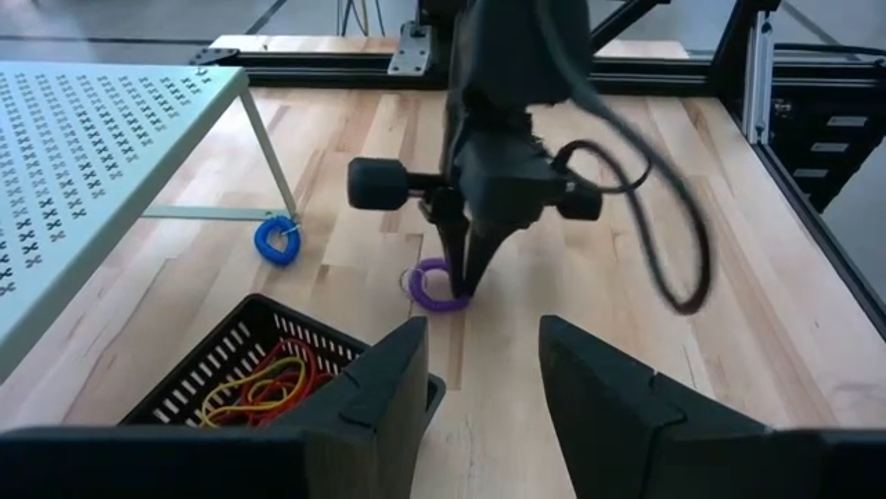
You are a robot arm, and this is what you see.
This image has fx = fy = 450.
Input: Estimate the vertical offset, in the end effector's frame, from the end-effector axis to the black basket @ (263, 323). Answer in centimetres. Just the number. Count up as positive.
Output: -9.8
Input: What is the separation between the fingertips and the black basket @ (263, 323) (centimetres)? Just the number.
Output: 24.9
